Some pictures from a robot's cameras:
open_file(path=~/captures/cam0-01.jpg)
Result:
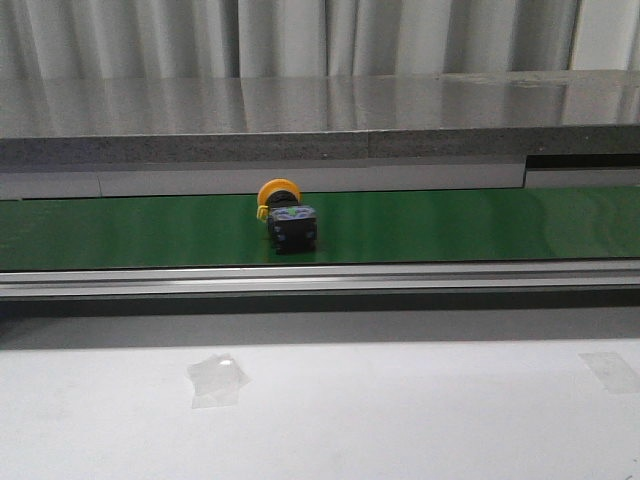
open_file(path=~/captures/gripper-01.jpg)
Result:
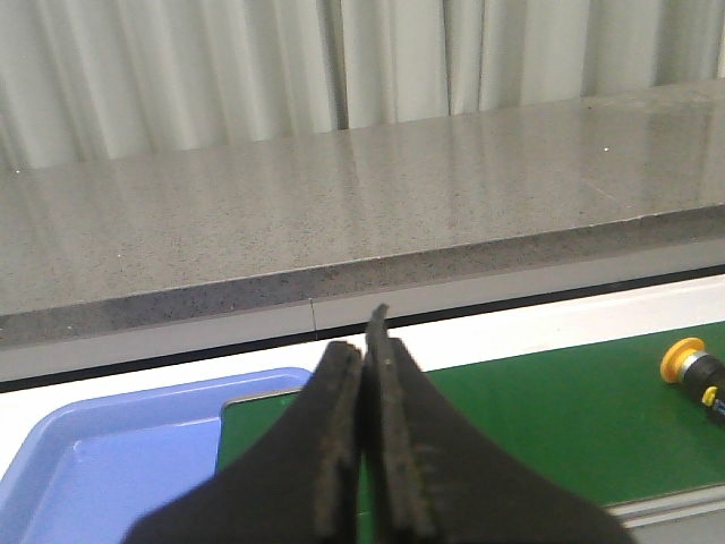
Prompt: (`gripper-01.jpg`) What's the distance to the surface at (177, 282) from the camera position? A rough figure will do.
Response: ~23 inches

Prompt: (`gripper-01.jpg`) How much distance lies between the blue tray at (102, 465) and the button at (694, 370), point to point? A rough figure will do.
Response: ~19 inches

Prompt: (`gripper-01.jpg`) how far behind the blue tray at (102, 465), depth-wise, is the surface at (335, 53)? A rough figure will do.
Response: ~26 inches

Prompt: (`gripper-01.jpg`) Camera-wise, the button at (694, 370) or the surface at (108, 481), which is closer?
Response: the button at (694, 370)

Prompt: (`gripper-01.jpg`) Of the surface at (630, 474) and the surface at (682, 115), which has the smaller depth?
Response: the surface at (630, 474)

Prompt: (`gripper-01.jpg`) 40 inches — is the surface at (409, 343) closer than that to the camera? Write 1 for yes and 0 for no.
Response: 1

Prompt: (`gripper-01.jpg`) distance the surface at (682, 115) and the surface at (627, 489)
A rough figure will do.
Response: ~33 inches

